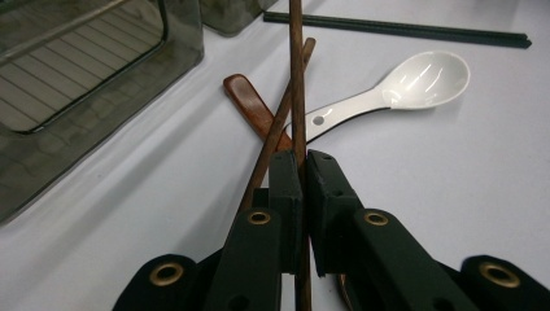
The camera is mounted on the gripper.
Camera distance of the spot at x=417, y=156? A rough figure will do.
17cm
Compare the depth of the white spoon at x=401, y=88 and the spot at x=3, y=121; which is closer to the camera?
the spot at x=3, y=121
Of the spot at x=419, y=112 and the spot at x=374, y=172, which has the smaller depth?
the spot at x=374, y=172
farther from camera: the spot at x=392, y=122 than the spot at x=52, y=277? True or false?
true
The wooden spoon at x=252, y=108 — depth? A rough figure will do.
17cm
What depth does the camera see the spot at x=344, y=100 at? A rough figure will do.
17cm
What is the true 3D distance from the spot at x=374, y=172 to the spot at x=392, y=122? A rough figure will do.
4cm
